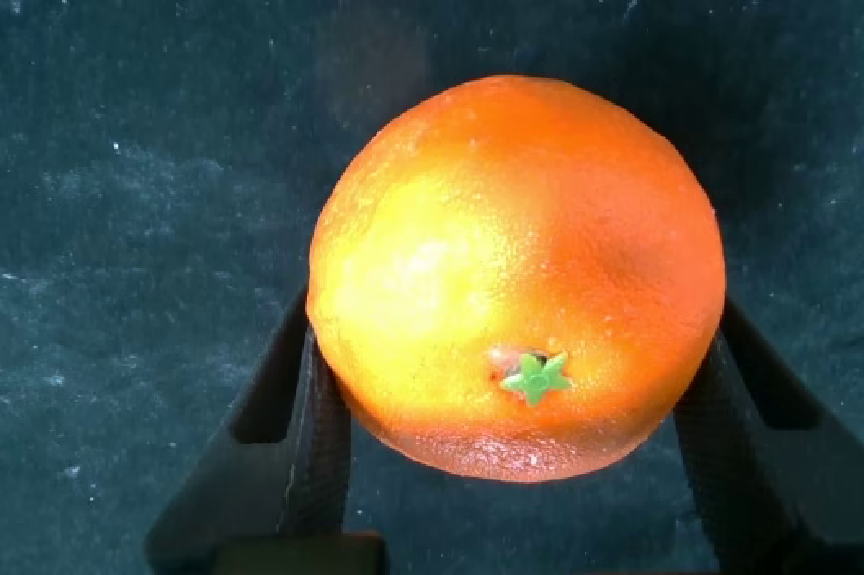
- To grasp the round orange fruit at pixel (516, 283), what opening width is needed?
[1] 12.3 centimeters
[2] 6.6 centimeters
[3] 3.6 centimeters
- 2
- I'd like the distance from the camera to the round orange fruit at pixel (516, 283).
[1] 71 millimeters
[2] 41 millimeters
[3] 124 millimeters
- 1
